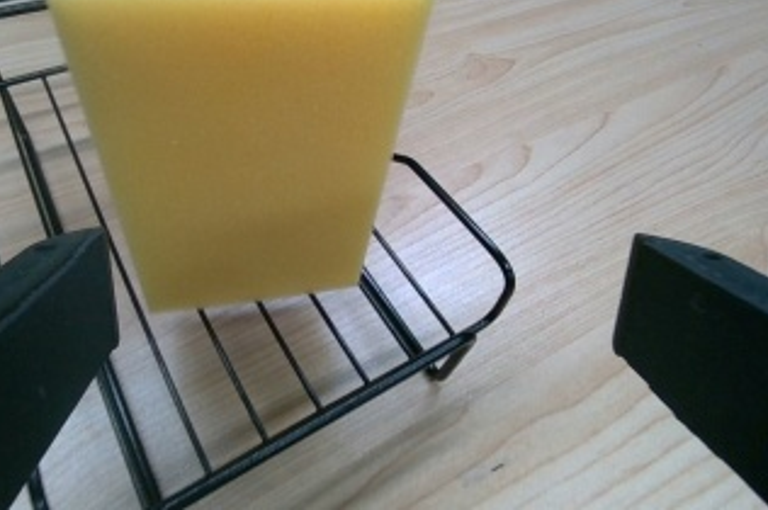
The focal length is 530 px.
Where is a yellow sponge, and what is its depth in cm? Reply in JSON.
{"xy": [241, 30], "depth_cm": 9.8}
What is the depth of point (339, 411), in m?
0.145
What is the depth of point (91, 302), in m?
0.083
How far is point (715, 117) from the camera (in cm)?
31.2
